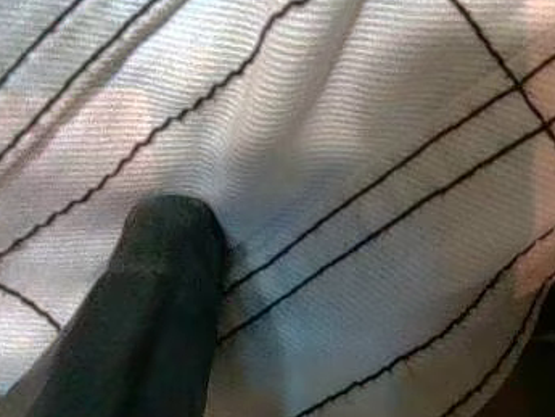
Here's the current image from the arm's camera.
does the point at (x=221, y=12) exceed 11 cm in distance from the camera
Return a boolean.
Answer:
false
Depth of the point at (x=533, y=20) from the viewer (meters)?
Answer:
approximately 0.078 m
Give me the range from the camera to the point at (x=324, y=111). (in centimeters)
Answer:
approximately 8.4 cm
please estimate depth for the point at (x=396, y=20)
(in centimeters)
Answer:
approximately 7.8 cm
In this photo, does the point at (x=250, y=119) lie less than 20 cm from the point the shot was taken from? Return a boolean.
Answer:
true
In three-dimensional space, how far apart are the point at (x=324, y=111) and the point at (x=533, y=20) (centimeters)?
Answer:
approximately 2.9 cm
